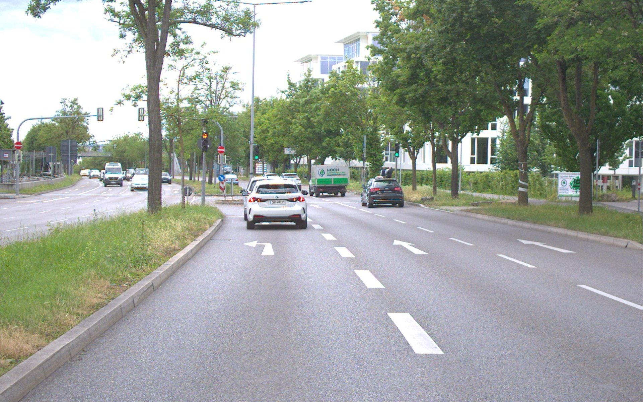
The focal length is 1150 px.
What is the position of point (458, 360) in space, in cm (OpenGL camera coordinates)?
(119, -139, -981)

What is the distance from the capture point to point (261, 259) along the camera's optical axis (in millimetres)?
21746

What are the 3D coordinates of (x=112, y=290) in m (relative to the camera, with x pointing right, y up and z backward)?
(-2.52, -1.13, -13.95)

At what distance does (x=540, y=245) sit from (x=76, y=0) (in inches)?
659

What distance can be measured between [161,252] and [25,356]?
11137 millimetres

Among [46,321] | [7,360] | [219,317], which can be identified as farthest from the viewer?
[219,317]

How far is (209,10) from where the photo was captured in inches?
1307

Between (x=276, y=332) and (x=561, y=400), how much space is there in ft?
12.9

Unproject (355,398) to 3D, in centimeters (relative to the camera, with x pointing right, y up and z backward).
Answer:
(25, -141, -805)

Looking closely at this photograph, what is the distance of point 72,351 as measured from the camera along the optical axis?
366 inches

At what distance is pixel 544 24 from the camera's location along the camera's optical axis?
107ft

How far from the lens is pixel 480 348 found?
34.7 feet

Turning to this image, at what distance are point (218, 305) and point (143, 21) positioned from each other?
920 inches

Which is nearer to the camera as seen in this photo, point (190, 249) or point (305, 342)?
point (305, 342)

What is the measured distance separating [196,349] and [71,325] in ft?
4.40

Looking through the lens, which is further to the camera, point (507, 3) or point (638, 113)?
point (638, 113)

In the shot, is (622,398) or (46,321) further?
(46,321)

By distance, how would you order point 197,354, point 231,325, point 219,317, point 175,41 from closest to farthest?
point 197,354, point 231,325, point 219,317, point 175,41

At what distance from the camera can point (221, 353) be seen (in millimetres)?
10003

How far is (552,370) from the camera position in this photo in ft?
30.6

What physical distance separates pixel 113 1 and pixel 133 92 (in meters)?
9.40

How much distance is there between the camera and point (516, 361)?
9.78 m

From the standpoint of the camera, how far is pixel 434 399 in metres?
8.09
